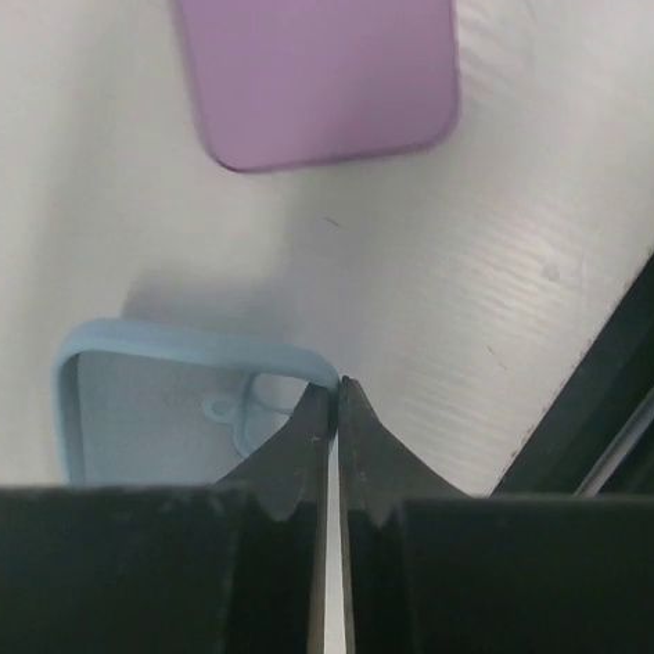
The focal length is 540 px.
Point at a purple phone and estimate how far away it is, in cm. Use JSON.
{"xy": [312, 75], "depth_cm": 14.3}
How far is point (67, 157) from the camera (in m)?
0.162
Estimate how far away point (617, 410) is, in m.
0.178
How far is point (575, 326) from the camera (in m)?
0.167
